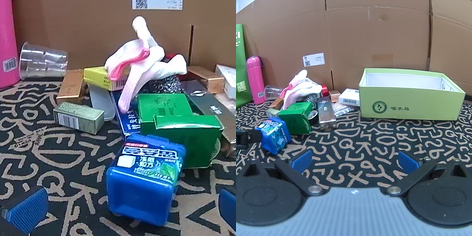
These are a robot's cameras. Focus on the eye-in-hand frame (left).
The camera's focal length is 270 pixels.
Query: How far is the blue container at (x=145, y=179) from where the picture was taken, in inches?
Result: 7.8 in
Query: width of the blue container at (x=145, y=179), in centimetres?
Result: 5.4 cm
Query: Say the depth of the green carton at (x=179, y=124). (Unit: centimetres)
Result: 24.6 cm
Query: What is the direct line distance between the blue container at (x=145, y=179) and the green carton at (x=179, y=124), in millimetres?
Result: 71 mm
